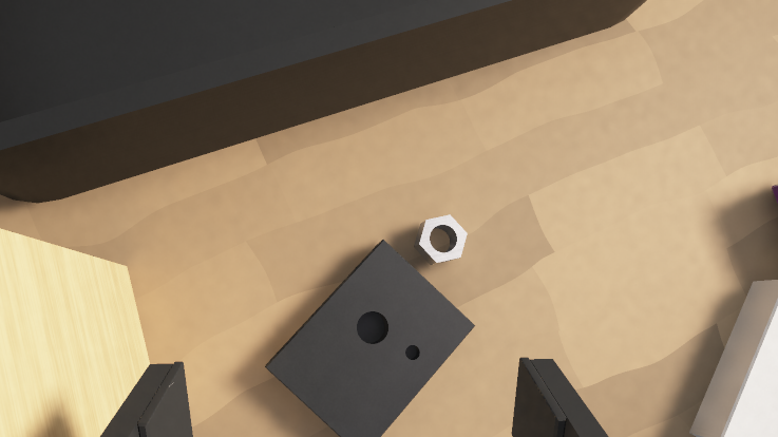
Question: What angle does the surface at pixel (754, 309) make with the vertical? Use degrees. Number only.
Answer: 0

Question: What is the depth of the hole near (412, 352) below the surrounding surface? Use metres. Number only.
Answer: 0.005

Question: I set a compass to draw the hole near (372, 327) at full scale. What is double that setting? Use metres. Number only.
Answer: 0.013

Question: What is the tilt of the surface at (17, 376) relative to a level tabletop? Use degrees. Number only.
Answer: 90

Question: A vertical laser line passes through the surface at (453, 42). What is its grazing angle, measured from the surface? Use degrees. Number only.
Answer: 0

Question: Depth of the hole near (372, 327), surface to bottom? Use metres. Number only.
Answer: 0.009

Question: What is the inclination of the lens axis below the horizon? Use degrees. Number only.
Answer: 75

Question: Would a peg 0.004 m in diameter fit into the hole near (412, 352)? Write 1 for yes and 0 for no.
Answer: 1

